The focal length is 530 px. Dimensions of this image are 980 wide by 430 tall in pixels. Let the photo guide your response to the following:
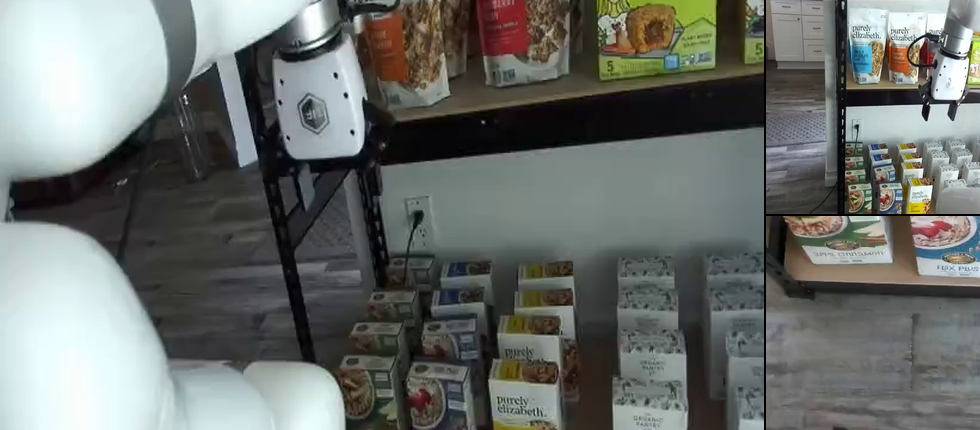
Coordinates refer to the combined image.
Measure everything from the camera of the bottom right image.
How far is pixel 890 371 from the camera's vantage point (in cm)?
89.8

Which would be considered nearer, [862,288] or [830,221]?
[830,221]

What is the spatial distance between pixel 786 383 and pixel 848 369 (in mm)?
108

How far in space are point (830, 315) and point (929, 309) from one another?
171 millimetres

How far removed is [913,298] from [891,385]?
6.08 inches

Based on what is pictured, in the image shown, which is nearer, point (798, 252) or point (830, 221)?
point (830, 221)

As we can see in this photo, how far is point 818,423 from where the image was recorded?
0.90 meters

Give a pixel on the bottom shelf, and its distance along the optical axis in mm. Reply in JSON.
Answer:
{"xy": [901, 246], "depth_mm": 860}

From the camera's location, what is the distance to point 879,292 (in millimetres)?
913

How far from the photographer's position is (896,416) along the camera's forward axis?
880 millimetres

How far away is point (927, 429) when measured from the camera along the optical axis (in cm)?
86.7

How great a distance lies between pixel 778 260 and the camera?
0.79 meters

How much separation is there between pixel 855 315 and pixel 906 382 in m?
0.15

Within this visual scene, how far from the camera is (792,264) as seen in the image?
87.8 centimetres

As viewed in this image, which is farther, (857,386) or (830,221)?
(857,386)

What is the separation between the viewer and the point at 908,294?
912 millimetres

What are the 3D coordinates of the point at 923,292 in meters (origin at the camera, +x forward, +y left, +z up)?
(0.891, -0.084, 0.050)

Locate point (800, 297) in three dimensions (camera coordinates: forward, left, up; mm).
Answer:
(947, 124, 43)
